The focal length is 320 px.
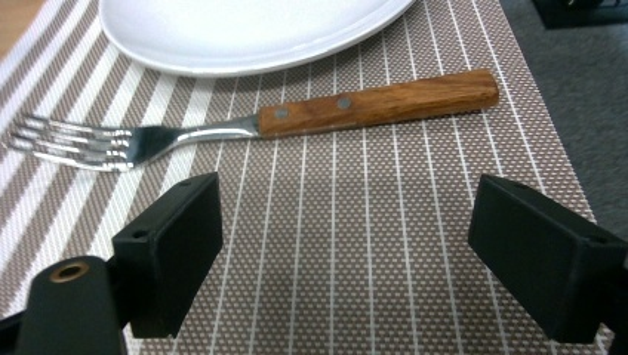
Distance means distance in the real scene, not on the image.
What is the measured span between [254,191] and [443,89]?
88 millimetres

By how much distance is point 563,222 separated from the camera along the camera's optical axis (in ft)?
0.212

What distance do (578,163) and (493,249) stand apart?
987mm

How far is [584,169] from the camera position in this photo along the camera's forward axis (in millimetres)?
817

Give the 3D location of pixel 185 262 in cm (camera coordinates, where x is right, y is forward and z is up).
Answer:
(-3.0, 7.5, -2.0)

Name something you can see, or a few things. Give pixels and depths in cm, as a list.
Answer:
- fork [371, 108]: 13.2 cm
- plate [254, 30]: 18.1 cm

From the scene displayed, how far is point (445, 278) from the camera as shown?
10.6cm

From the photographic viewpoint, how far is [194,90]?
0.168 meters

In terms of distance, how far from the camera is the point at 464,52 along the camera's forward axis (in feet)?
0.521

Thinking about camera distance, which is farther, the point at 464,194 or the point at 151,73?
the point at 151,73

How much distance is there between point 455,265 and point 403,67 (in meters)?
0.098

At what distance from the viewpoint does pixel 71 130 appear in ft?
0.533

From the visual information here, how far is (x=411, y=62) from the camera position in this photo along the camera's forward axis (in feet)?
0.522

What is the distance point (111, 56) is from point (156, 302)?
7.28 inches

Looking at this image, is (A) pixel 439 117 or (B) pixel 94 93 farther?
(B) pixel 94 93

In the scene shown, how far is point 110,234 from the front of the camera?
130mm

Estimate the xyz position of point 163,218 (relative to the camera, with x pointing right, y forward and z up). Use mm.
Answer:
(-32, 69, -9)

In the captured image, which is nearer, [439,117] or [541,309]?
[541,309]
